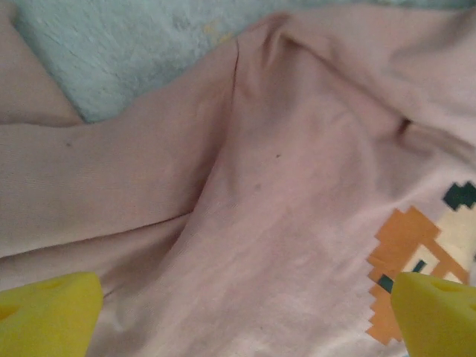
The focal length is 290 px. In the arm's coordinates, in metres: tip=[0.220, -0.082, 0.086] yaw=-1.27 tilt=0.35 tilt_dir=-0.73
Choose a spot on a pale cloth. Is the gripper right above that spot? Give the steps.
Pale cloth: at (225, 207)
Spot straight below the gripper: (211, 221)
Gap right in the image ≈ 0.007 m
Gap up in the image ≈ 0.006 m
Image right, in the arm's axes = (cos(yaw), sin(yaw)) = (cos(-1.27), sin(-1.27)) = (0.296, -0.955)
Image up, in the arm's axes = (-sin(yaw), cos(yaw)) = (0.955, 0.296)
Move = gap right × image right + gap up × image up = 0.007 × (0.296, -0.955) + 0.006 × (0.955, 0.296) = (0.008, -0.005) m
Target = tip + move = (0.220, -0.082) + (0.008, -0.005) = (0.228, -0.087) m
Distance to move = √(0.008² + (-0.005)²) = 0.009 m
Lined up (within 0.02 m)? 0.009 < 0.02, so yes
